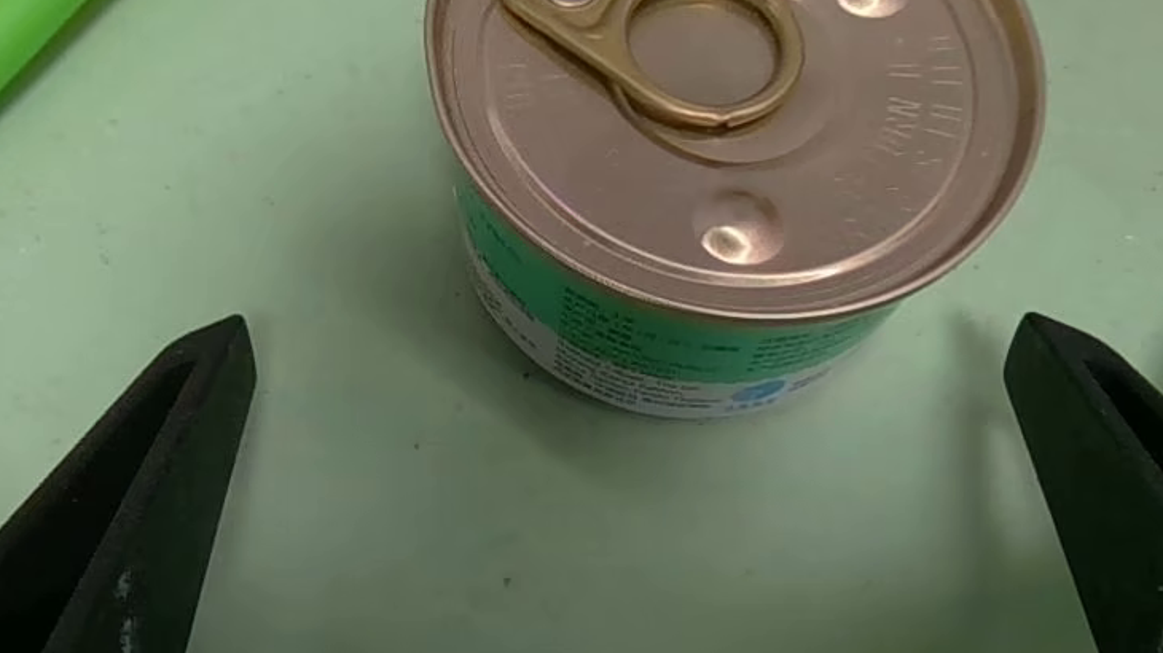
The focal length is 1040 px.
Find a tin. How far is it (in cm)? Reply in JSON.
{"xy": [730, 39], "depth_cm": 10.5}
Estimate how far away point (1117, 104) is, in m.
0.170
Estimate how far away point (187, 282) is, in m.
0.143
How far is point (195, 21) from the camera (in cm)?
16.1
